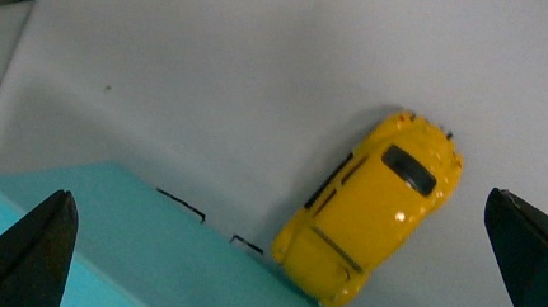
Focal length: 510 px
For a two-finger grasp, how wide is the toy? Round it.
4 centimetres.

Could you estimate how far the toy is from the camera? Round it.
23 centimetres.

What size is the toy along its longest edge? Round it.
10 centimetres.

